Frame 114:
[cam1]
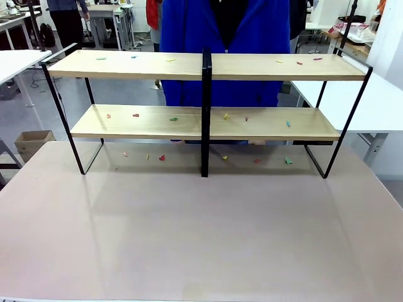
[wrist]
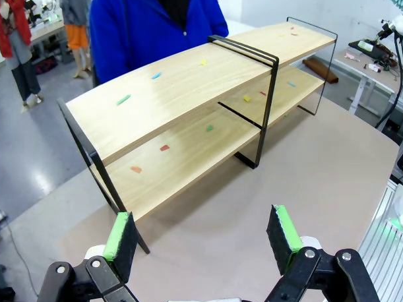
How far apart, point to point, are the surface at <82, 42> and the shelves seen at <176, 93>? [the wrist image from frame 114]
~281.4 cm
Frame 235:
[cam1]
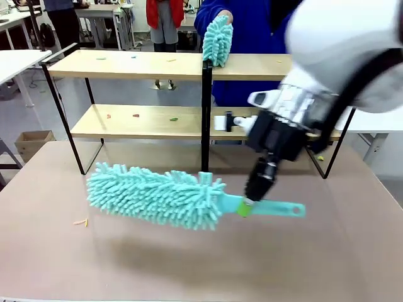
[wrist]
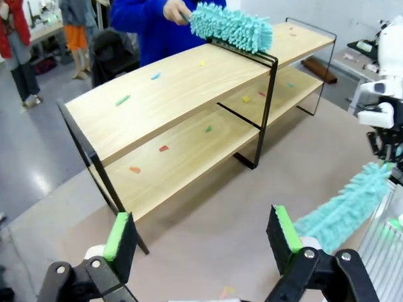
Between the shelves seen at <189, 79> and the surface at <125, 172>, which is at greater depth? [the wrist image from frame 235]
That would be the surface at <125, 172>.
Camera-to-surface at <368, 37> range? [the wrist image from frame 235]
238.0 cm from the camera.
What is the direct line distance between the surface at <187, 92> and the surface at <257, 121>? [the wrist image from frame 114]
They're about 28.6 cm apart.
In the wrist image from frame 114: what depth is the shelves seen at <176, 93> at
It's about 41.5 cm away.
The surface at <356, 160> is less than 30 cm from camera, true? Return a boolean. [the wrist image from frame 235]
False
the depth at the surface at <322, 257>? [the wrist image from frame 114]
Roughly 9.1 cm.
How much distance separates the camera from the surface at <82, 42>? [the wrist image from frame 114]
249.7 cm.
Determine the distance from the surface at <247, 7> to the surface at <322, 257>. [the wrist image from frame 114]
Best guess: 315.1 cm.
